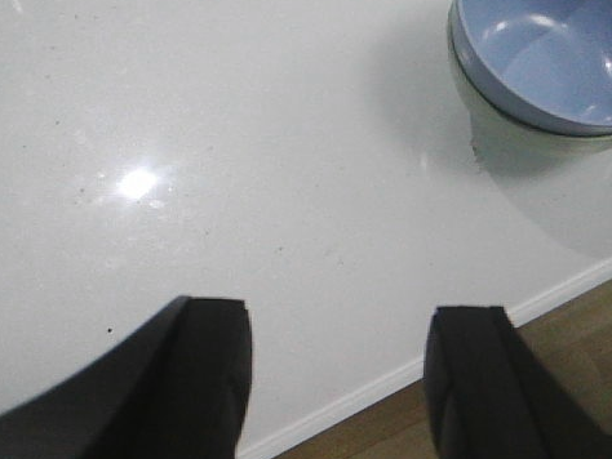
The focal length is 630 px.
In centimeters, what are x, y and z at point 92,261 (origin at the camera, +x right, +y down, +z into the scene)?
(-11.9, 1.7, 36.5)

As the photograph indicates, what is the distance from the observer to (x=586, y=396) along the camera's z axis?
1063 mm

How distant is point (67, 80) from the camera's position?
0.41 m

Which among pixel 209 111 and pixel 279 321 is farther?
pixel 209 111

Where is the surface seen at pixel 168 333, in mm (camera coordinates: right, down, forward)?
(-22, 16, 103)

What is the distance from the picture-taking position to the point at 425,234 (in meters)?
0.36

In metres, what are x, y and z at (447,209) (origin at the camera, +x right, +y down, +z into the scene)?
(0.082, -0.012, 0.363)

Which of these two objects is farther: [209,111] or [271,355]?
[209,111]

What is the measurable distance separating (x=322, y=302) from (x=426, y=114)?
5.35 inches

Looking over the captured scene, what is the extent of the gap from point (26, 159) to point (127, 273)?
10.1cm

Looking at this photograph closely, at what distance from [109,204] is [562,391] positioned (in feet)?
1.08

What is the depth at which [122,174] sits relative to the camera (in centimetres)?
38.4

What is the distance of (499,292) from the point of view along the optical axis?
0.34m

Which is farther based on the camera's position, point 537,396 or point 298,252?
point 298,252

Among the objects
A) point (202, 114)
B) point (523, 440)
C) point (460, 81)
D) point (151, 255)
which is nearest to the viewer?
point (523, 440)

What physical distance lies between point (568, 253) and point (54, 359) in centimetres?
28.3

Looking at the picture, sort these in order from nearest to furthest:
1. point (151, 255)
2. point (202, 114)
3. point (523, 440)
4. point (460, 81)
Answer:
1. point (523, 440)
2. point (460, 81)
3. point (151, 255)
4. point (202, 114)

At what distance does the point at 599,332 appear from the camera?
1.10 meters

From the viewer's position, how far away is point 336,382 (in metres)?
0.33

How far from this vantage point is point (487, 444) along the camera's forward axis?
3.12 inches

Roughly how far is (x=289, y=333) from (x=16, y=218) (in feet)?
0.57

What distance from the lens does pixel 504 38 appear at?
37.6cm

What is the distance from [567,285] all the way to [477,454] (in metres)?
0.29
